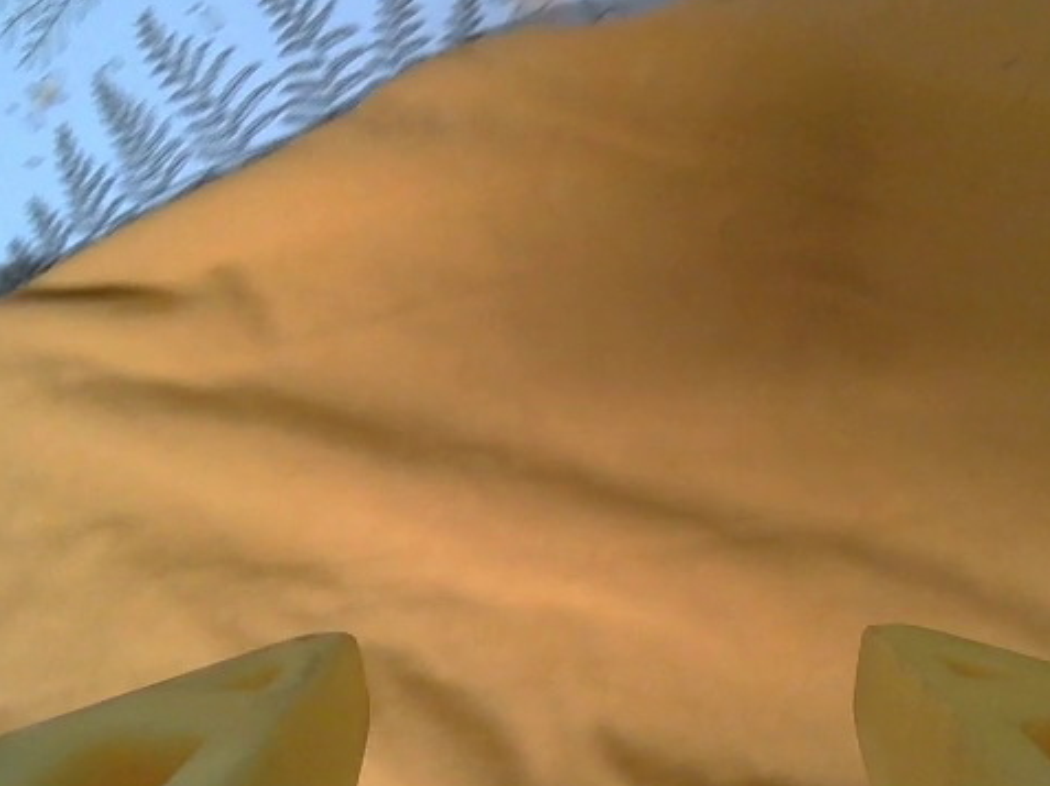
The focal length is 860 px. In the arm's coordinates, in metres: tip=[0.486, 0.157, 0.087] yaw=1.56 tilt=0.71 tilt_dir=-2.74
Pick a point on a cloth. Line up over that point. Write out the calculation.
Cloth: at (826, 298)
Going straight down, the gripper lands at: (730, 607)
Error right in the picture ≈ 0.021 m
Error up in the picture ≈ 0.055 m
Picture right, in the arm's axes = (cos(yaw), sin(yaw)) = (cos(1.56), sin(1.56)) = (0.011, 1.000)
Picture up, in the arm's axes = (-sin(yaw), cos(yaw)) = (-1.000, 0.011)
Move = error right × picture right + error up × picture up = 0.021 × (0.011, 1.000) + 0.055 × (-1.000, 0.011) = (-0.055, 0.022) m
Goal = tip + move = (0.486, 0.157) + (-0.055, 0.022) = (0.431, 0.179) m
Length of the move = √((-0.055)² + 0.022²) = 0.059 m
Lined up before moving (within 0.02 m)? 0.059 ≥ 0.02, so no
